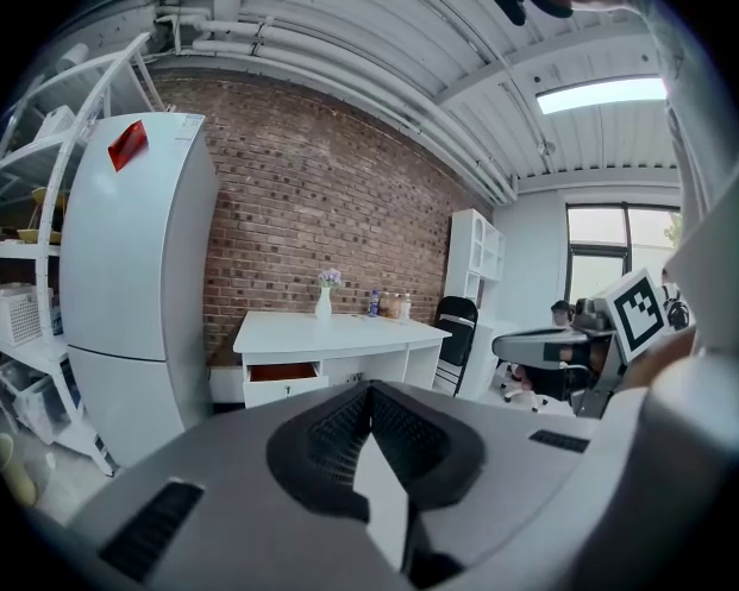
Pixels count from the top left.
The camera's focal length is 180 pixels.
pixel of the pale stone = Can't see any pale stone
d(the open drawer at <283, 373>, the spot at pixel <355, 171>) = 1.46 m
